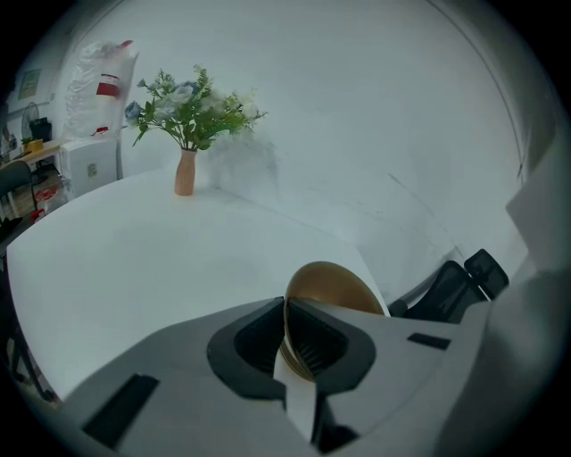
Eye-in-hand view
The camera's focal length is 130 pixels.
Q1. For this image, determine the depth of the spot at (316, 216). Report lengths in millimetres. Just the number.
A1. 487

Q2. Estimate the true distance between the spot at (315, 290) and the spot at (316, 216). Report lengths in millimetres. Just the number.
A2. 375

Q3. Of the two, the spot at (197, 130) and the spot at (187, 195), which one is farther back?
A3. spot at (187, 195)

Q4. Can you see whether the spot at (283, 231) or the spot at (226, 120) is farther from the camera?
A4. spot at (283, 231)

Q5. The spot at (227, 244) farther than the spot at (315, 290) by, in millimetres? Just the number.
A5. 131

